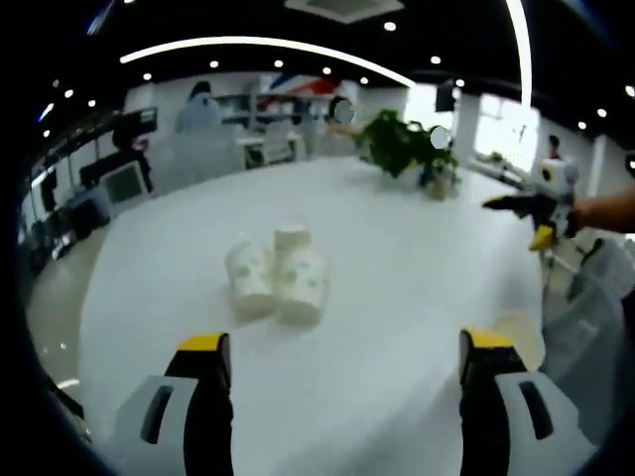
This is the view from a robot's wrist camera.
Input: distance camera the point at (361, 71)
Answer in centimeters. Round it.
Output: ~474 cm
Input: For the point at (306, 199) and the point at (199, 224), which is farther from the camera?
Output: The point at (306, 199)
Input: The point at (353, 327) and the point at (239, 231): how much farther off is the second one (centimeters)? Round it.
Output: ~18 cm
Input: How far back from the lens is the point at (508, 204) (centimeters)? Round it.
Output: ~29 cm
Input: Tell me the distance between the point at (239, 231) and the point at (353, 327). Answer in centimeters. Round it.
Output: ~34 cm
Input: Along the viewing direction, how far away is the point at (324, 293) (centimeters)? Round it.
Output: ~26 cm
